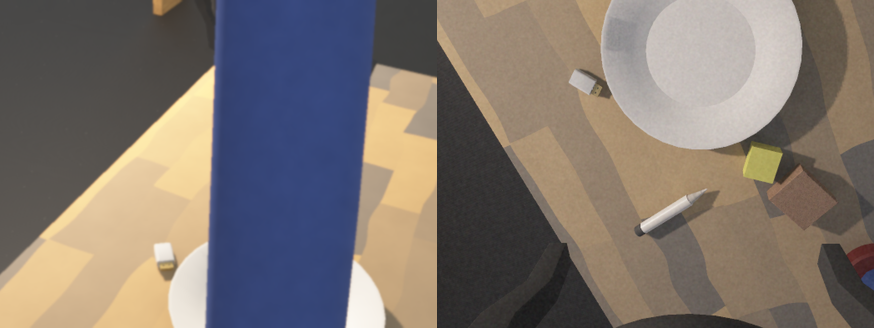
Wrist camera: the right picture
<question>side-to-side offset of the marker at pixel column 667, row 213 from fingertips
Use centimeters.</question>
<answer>Left by 3 centimeters</answer>
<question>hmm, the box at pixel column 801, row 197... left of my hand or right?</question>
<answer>Right</answer>
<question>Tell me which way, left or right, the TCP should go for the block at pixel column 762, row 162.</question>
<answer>Right</answer>
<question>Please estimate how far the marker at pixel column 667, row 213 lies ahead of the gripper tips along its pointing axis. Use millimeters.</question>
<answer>Approx. 252 millimeters</answer>
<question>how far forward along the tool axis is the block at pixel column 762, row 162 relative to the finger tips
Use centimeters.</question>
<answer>Approx. 25 centimeters</answer>
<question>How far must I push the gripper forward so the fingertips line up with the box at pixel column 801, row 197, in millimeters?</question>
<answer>Approx. 239 millimeters</answer>
